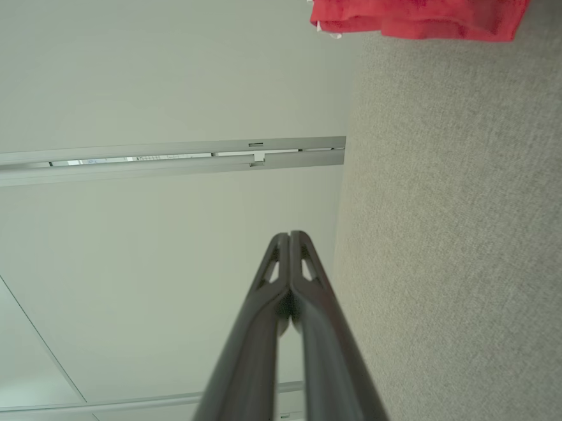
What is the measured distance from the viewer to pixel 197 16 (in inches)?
21.89

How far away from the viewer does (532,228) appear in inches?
5.59

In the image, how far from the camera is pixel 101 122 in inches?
24.16

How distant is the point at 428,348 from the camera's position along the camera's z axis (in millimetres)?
230

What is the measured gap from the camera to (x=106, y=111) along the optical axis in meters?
0.606

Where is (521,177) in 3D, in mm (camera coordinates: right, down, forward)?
(113, -16, 146)

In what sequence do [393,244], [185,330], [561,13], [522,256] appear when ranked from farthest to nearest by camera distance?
[185,330] → [393,244] → [522,256] → [561,13]

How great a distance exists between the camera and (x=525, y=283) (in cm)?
14.7

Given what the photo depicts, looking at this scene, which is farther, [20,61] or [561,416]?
[20,61]

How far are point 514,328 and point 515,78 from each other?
0.122 metres

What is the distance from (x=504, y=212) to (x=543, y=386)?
8.3 centimetres

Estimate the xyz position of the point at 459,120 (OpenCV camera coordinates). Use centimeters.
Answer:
(10.7, -5.4, 18.8)

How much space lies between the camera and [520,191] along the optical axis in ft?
0.484

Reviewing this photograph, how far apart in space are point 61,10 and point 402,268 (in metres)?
0.672

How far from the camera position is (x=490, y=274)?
168 mm

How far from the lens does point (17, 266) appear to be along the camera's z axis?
2.459 ft

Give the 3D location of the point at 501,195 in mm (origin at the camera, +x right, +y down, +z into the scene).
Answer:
(112, -7, 159)

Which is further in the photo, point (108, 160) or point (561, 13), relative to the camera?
point (108, 160)

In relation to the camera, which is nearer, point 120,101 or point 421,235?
point 421,235

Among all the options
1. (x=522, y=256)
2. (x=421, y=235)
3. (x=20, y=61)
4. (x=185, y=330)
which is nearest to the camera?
(x=522, y=256)

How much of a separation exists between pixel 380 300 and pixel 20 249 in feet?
2.717

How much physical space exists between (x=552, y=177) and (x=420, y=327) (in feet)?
0.494

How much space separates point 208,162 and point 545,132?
23.83 inches
